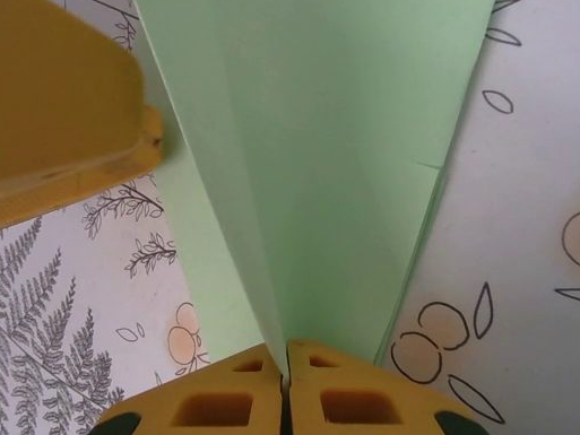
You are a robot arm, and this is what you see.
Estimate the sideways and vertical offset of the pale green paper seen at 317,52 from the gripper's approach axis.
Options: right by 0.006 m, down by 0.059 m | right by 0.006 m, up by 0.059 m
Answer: right by 0.006 m, up by 0.059 m
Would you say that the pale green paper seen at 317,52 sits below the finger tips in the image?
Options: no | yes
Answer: no
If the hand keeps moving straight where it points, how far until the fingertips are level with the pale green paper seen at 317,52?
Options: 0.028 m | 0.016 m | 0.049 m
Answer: 0.028 m
